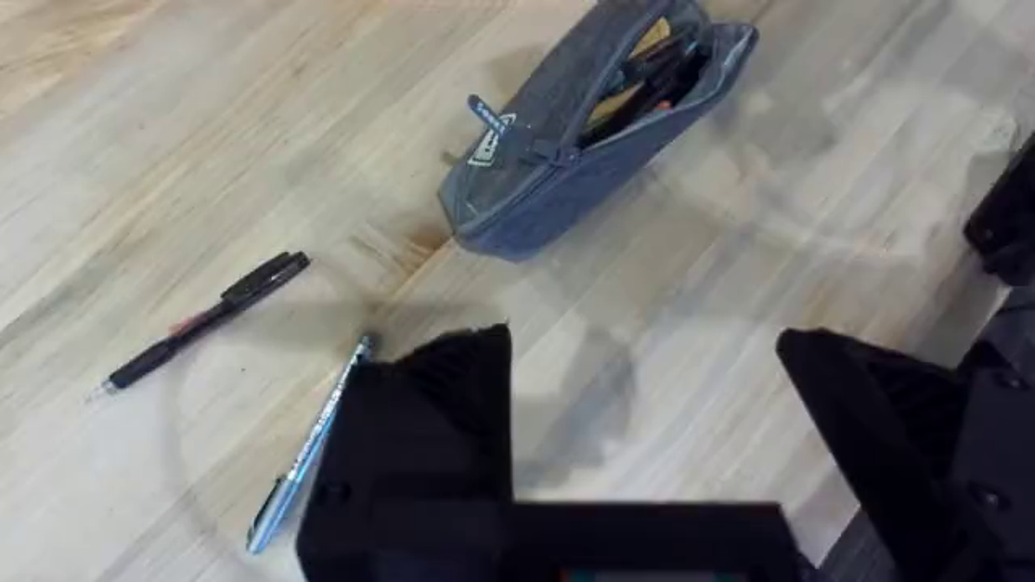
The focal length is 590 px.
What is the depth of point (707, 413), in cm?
42.4
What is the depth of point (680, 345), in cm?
42.4
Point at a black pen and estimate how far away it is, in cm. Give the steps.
Pixel: (206, 324)
Endpoints: (103, 387), (303, 254)
Size in pixels = √((303 − 103)² + (387 − 254)²) = 240 px
True size ≈ 13.6 cm
Distance = focal length × true size / size in pixels = 590 × 13.6 / 240 = 33.4 cm
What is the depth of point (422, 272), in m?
0.388
